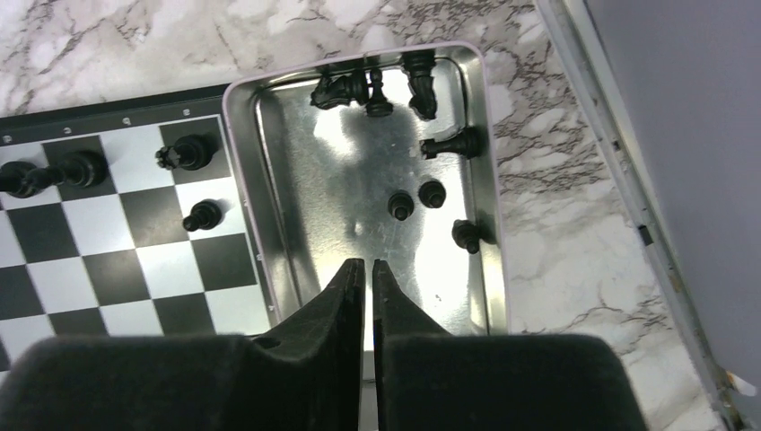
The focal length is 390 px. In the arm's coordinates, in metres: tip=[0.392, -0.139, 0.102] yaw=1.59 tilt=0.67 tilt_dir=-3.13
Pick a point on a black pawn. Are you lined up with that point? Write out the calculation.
Black pawn: at (205, 217)
Going straight down, the gripper lands at: (373, 221)
Offset right in the picture ≈ -0.089 m
Offset up in the picture ≈ 0.008 m
Picture right, in the arm's axes = (cos(yaw), sin(yaw)) = (cos(1.59), sin(1.59)) = (-0.019, 1.000)
Picture up, in the arm's axes = (-sin(yaw), cos(yaw)) = (-1.000, -0.019)
Move = offset right × picture right + offset up × picture up = -0.089 × (-0.019, 1.000) + 0.008 × (-1.000, -0.019) = (-0.006, -0.089) m
New position = tip + move = (0.392, -0.139) + (-0.006, -0.089) = (0.386, -0.228) m
Length of the move = √((-0.006)² + (-0.089)²) = 0.089 m
Lined up (within 0.02 m)? 0.089 ≥ 0.02, so no
